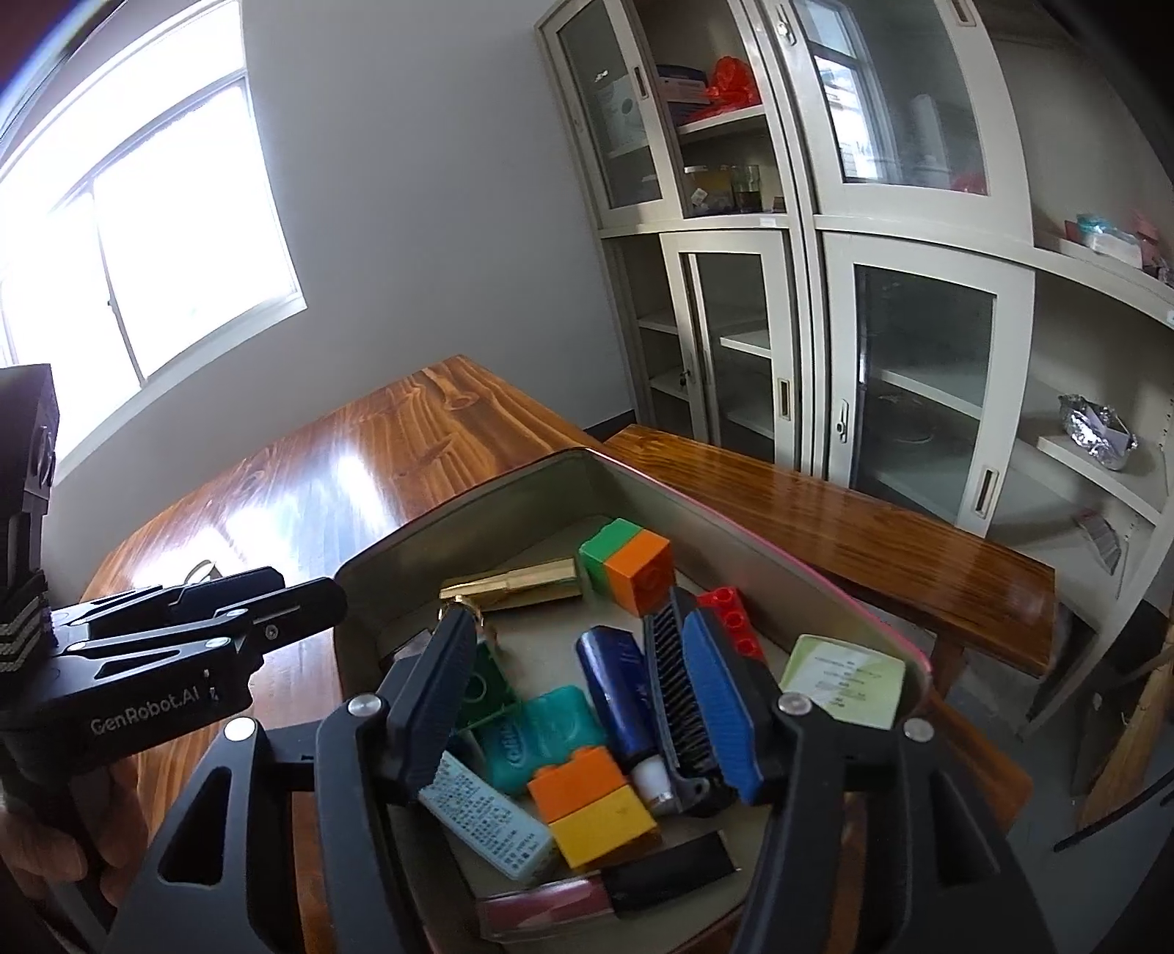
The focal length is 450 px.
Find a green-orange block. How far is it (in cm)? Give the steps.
Position in the image: (605, 544)
Endpoints: (590, 580), (620, 518)
Apparent span = √((620 − 590)² + (580 − 518)²) = 69 px
Physical span ≈ 3.7 cm
Distance = focal length × physical span / apparent span = 450 × 3.7 / 69 = 24.1 cm
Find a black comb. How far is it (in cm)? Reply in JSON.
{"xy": [682, 737], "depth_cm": 14.3}
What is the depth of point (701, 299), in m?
1.11
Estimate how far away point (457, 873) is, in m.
0.13
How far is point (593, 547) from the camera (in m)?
0.24
